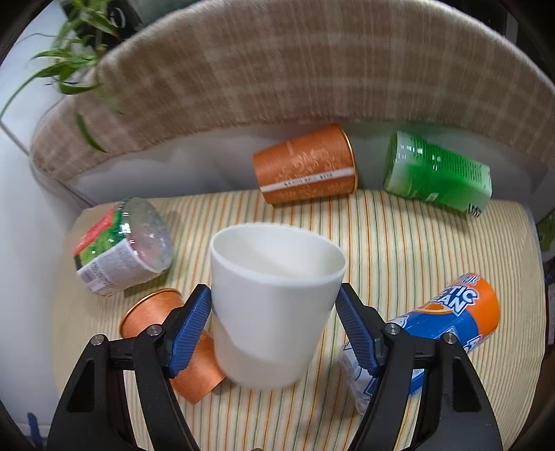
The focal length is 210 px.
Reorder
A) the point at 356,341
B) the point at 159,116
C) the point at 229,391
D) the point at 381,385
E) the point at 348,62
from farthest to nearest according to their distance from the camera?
1. the point at 159,116
2. the point at 229,391
3. the point at 348,62
4. the point at 356,341
5. the point at 381,385

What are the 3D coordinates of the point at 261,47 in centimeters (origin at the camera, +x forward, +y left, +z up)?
(11.4, 0.9, 13.5)

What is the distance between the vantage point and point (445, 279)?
0.499ft

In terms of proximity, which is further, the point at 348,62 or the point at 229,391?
the point at 229,391

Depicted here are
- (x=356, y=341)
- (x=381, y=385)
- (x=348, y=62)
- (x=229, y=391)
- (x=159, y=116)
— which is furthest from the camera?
(x=159, y=116)

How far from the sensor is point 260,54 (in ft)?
0.394

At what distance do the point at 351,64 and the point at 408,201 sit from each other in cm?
14.5

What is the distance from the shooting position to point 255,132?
8.00 inches

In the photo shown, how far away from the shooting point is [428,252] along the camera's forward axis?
16.7 cm

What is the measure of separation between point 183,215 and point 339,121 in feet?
0.650

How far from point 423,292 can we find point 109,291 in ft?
1.018

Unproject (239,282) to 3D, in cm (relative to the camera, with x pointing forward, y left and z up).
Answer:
(8.8, 1.4, -2.2)

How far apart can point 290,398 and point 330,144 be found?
0.715ft

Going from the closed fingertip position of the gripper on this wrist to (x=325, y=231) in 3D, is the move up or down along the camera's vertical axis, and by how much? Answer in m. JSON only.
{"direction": "up", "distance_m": 0.036}

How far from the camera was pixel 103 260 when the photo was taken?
0.146 metres

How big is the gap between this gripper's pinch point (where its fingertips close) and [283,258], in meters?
0.021

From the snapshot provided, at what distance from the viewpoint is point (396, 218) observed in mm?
186

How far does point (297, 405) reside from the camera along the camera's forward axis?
137 mm

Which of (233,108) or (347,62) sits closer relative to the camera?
(347,62)

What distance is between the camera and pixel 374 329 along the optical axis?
0.071 metres

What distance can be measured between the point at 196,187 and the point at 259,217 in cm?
13.4

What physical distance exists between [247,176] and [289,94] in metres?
0.129

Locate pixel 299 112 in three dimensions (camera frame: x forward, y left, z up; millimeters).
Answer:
(171, -23, 107)

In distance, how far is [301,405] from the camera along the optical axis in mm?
136

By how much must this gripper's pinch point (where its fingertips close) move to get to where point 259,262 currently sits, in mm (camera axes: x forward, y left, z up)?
(6, 10, 16)

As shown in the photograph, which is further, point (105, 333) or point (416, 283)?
point (105, 333)

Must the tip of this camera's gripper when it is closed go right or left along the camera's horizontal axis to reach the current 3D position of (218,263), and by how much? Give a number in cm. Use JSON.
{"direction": "left", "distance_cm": 2.6}
